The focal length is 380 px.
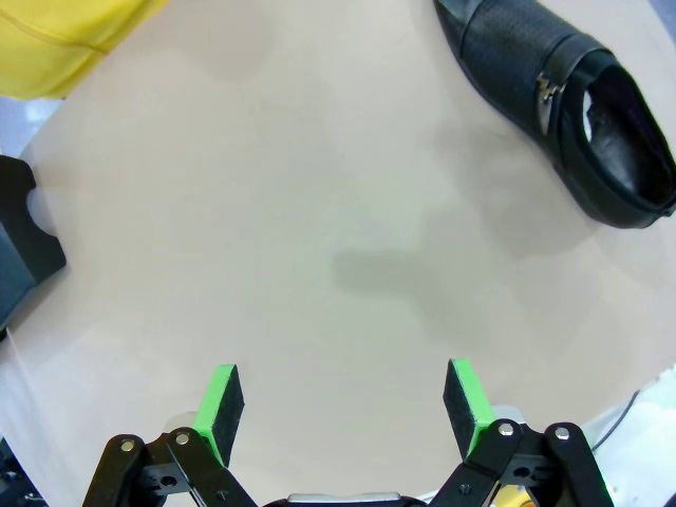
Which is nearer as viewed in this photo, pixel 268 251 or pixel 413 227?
pixel 413 227

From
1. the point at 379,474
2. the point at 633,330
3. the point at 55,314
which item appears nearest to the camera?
the point at 633,330

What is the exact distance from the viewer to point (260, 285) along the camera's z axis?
34.7 centimetres

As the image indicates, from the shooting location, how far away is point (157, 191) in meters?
0.35

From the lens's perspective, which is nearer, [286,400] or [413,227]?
[413,227]

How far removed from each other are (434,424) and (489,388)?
6.3cm

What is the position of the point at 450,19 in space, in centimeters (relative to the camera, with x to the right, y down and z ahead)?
(9.2, -19.8, 26.1)

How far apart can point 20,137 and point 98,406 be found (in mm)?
402

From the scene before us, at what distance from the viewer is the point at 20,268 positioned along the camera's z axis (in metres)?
0.33

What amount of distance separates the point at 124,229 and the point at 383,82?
300mm

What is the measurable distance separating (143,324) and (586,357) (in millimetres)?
455

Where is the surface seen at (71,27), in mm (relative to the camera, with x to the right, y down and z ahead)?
(-308, -270, 305)

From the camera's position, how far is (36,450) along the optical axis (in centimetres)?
47.7

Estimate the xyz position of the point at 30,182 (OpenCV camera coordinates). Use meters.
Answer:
(-0.400, -0.103, 0.376)

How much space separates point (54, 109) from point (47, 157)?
0.07m

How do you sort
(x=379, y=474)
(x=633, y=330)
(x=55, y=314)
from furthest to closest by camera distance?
(x=55, y=314) > (x=379, y=474) > (x=633, y=330)

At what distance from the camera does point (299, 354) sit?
1.150 ft

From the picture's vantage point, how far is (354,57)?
30.3cm

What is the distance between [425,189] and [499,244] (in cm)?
7.8

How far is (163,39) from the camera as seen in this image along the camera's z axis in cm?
33.0

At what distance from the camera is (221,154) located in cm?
33.6

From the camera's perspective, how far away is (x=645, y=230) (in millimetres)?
275
